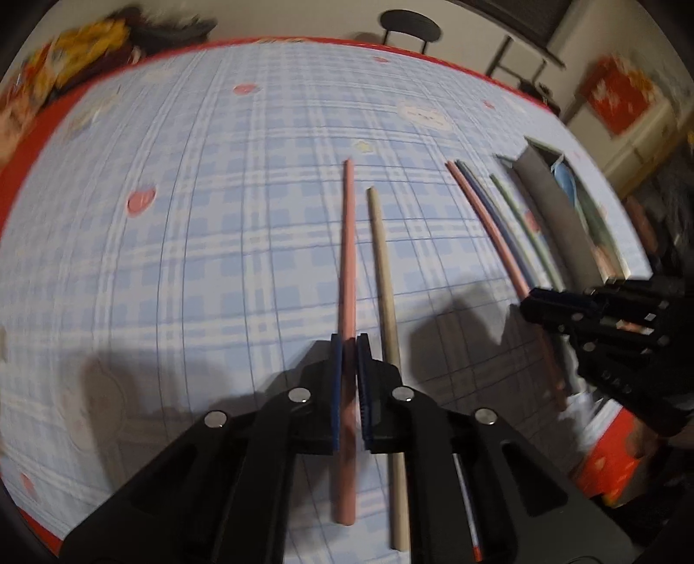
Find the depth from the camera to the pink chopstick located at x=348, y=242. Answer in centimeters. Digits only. 15.4
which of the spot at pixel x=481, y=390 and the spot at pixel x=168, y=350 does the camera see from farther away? spot at pixel x=481, y=390
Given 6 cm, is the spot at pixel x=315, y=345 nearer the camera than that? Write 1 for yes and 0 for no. 0
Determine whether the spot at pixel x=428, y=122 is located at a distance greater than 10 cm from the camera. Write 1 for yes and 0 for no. 1
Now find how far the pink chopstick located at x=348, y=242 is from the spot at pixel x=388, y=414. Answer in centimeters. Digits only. 10.3
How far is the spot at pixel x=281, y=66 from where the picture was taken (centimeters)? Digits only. 24.1
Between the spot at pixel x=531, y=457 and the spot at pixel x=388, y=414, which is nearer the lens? spot at pixel x=531, y=457
